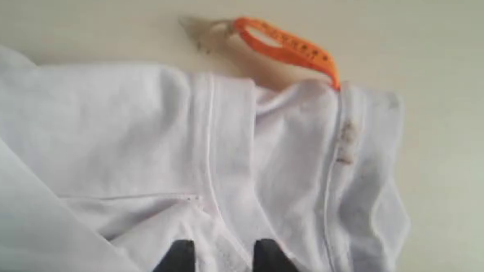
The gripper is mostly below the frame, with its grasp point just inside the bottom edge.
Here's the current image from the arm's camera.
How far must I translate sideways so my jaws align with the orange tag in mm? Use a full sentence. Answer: The side offset from the fingertips to the orange tag works out to 30 mm right.
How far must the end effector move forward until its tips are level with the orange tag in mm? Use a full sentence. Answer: Ignoring sideways offset, the orange tag is ahead of the fingertips along the gripper's pointing direction by 68 mm.
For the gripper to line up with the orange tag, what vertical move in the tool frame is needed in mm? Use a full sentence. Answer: The gripper's vertical error to the orange tag, expressed in its own frame, is 56 mm up.
